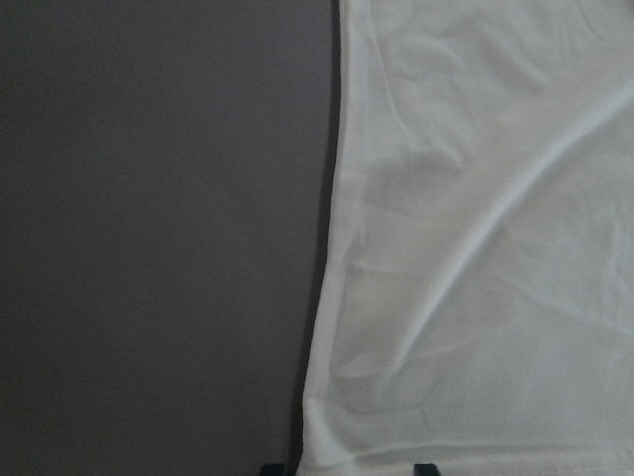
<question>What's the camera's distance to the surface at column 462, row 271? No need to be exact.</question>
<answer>Somewhere near 18 cm.</answer>
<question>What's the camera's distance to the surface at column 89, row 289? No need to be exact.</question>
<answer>Somewhere near 15 cm.</answer>
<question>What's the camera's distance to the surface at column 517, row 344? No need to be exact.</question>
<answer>Somewhere near 18 cm.</answer>
